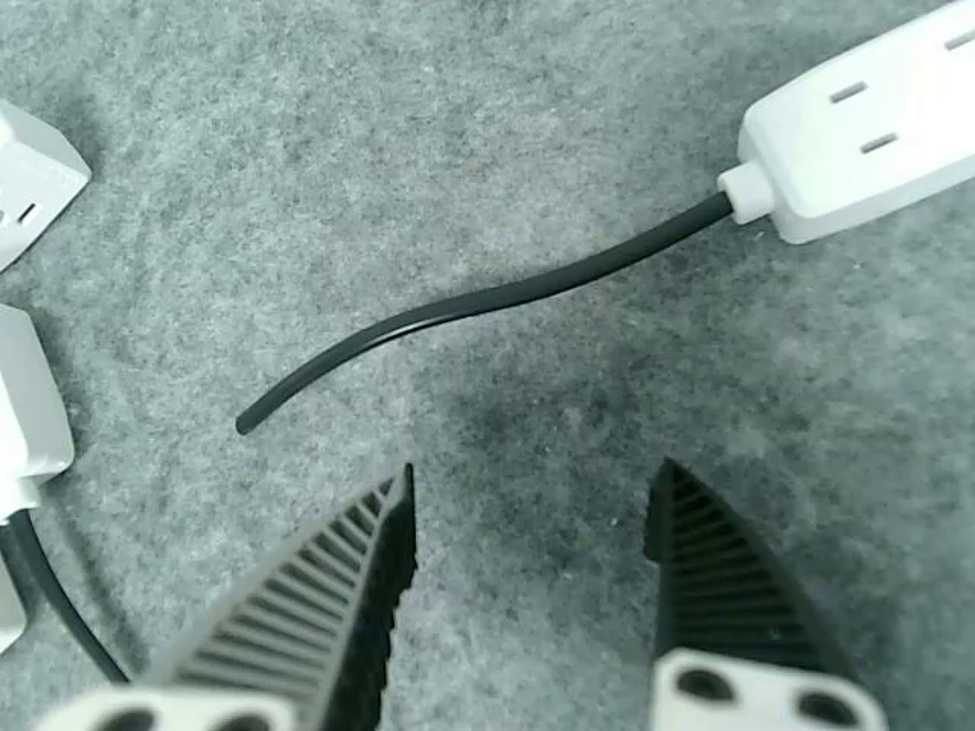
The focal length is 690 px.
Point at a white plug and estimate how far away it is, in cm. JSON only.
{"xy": [869, 136], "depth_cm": 12.2}
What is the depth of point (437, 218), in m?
0.153
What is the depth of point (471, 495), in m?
0.145
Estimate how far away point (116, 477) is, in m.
0.165
